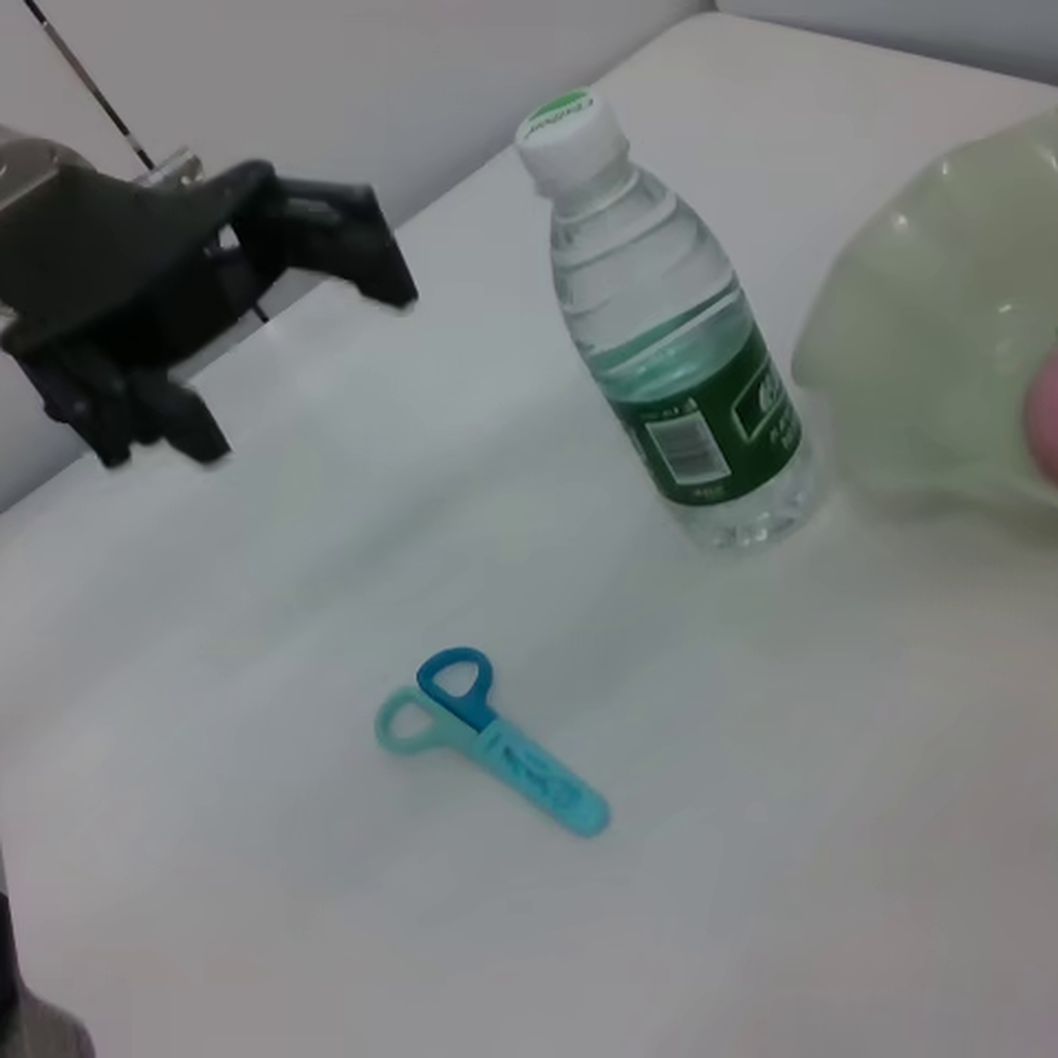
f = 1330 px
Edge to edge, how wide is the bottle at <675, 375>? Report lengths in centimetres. 5.9 cm.
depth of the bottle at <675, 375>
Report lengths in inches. 17.8 in.
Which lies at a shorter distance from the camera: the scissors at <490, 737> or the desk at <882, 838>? The desk.
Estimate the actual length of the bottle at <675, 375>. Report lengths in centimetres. 17.7 cm.
